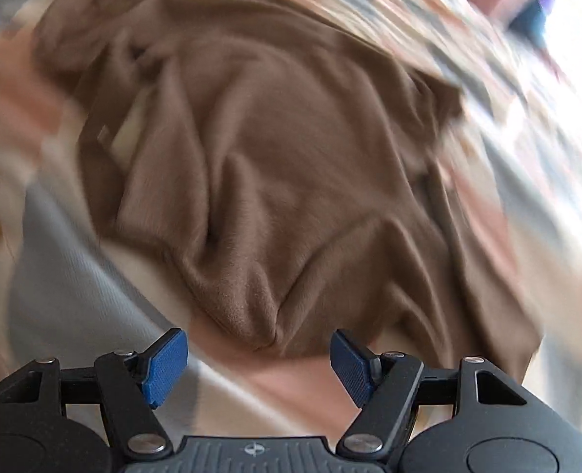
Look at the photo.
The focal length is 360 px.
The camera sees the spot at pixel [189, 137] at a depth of 24.2 centimeters.
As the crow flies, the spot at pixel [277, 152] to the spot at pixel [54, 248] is 16.7 centimeters.
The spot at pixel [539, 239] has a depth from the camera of 41.8 centimeters.
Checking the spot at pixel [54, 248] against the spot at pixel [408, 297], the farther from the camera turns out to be the spot at pixel [408, 297].
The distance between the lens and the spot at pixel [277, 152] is 26.6 centimeters.
